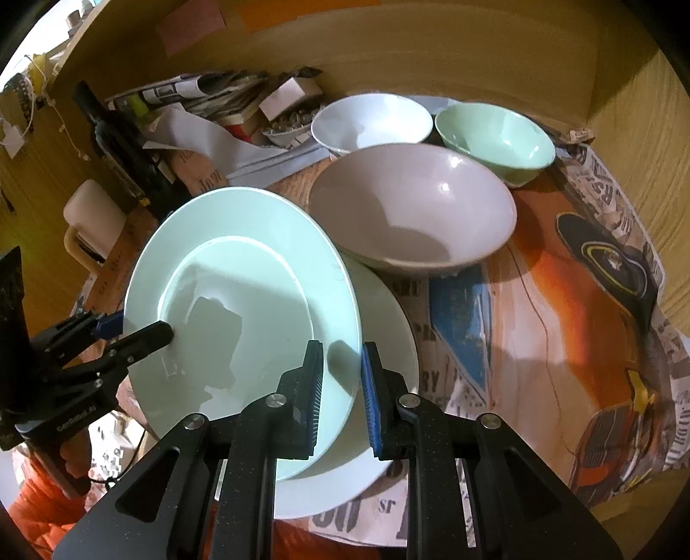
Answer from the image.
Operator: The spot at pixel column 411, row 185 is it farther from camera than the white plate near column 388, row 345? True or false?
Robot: true
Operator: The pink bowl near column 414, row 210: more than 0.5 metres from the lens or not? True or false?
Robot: false
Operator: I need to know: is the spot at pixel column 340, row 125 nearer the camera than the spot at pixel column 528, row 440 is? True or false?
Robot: false
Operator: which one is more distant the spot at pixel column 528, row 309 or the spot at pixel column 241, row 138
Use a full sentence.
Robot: Depth comparison of the spot at pixel column 528, row 309 and the spot at pixel column 241, row 138: the farther is the spot at pixel column 241, row 138.
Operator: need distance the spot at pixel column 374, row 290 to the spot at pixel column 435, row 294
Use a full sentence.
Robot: The distance from the spot at pixel column 374, row 290 to the spot at pixel column 435, row 294 is 0.054 metres.
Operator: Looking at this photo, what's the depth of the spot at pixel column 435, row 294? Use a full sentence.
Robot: Relative to the camera, the spot at pixel column 435, row 294 sits at a depth of 0.187 metres.
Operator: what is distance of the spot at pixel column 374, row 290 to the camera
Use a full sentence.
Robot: Along the camera's viewing axis, the spot at pixel column 374, row 290 is 0.164 metres out.
